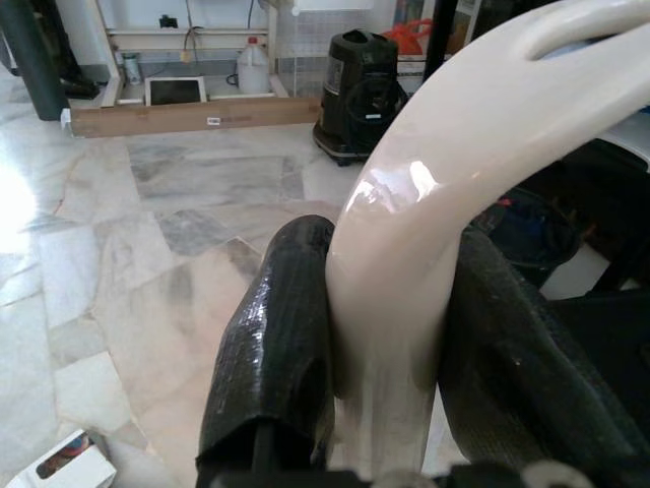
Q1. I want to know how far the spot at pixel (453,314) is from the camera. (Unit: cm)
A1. 6.6 cm

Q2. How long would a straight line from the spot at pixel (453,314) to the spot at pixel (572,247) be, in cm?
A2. 91.3 cm

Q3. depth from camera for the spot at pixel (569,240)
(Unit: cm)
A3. 85.3 cm

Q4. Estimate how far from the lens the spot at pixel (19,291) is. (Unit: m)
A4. 0.973 m

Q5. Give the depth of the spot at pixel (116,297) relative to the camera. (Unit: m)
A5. 0.977 m

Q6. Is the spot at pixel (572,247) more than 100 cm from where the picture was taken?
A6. no

